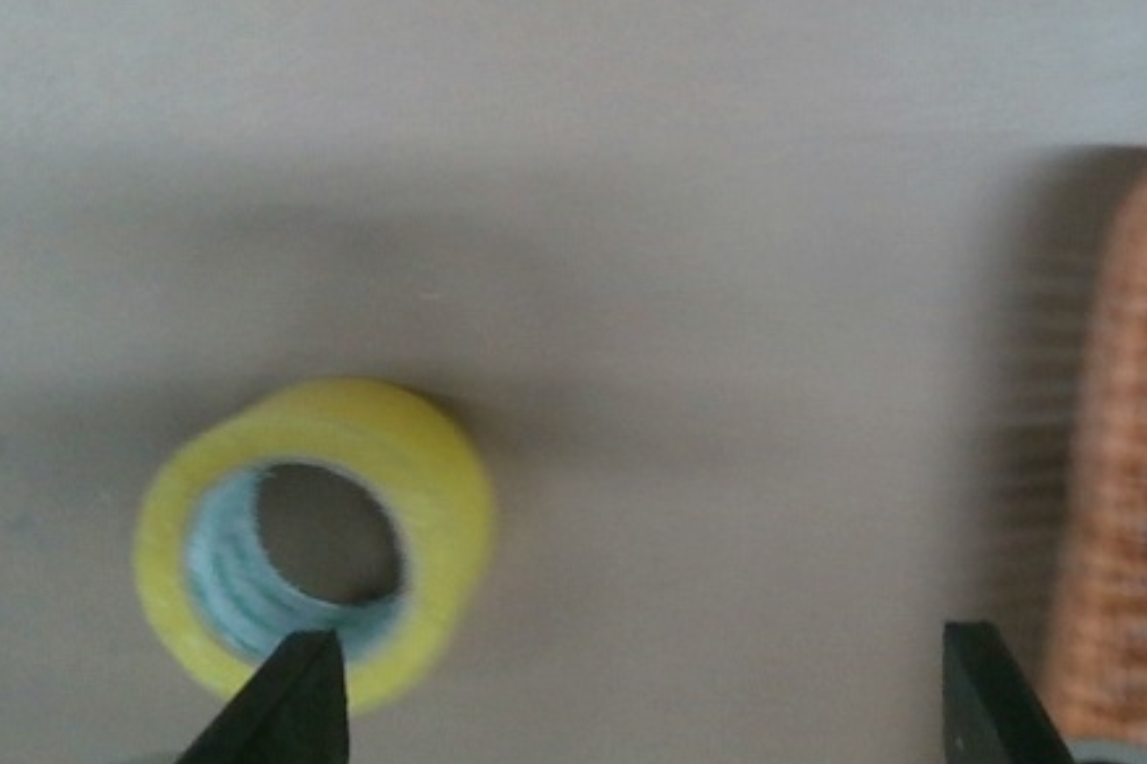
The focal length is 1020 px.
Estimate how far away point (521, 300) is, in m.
0.365
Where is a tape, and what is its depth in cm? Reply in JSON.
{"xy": [219, 605], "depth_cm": 35.1}
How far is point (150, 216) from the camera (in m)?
0.364
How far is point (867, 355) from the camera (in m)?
0.363
